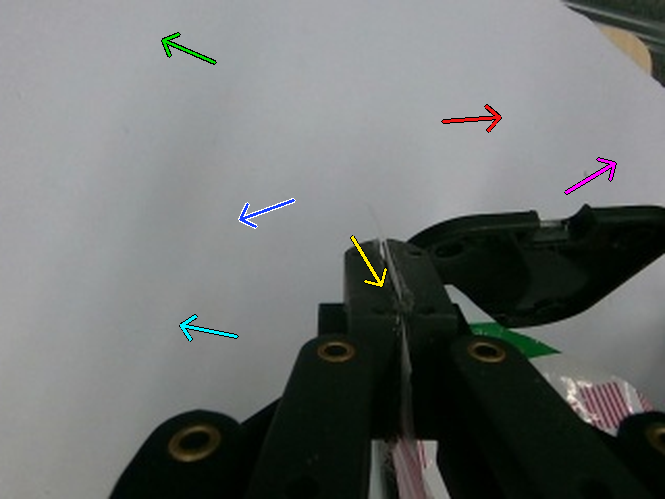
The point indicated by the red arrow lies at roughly 29.3 cm from the camera.
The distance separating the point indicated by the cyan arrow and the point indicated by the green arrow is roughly 19.0 cm.
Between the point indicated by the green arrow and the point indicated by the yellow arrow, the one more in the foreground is the point indicated by the yellow arrow.
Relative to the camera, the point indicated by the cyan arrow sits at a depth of 25.4 cm.
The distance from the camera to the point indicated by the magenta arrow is 28.6 cm.
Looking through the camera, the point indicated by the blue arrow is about 27.1 cm away.
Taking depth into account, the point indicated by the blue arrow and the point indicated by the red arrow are 18.0 cm apart.
